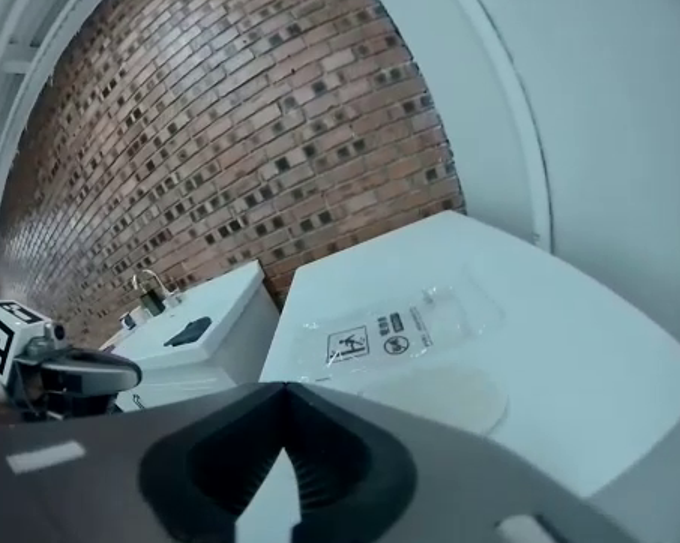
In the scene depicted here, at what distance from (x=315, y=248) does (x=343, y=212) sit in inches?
6.86

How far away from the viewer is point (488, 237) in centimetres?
52.7

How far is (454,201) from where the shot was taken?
81.3 centimetres

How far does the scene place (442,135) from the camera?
28.19 inches

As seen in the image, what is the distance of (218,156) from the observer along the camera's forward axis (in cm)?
71.4

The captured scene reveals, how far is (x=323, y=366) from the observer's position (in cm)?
36.4

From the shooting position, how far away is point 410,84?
0.643m

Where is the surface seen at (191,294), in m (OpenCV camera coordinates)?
(-0.699, 0.114, 0.926)

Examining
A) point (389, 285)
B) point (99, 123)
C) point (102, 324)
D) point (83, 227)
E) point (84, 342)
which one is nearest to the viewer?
point (389, 285)

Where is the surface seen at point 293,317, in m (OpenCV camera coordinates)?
(-0.111, 0.113, 0.540)

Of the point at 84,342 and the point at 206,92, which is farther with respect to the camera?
the point at 84,342

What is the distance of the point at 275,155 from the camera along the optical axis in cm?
73.0

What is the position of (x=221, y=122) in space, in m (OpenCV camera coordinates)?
(-0.406, -0.553, 0.661)

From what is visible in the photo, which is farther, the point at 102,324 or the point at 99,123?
the point at 102,324

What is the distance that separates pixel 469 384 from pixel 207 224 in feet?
3.162

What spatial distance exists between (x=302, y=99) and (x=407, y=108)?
353mm

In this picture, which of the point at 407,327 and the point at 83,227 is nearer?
the point at 407,327

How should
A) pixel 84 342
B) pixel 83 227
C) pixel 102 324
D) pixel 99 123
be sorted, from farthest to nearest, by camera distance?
pixel 84 342 → pixel 102 324 → pixel 83 227 → pixel 99 123

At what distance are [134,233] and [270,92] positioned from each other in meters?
0.907

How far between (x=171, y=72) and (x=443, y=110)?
100.1cm

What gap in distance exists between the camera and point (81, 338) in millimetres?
1158

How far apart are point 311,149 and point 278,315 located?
693mm

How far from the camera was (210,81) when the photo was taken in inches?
23.25
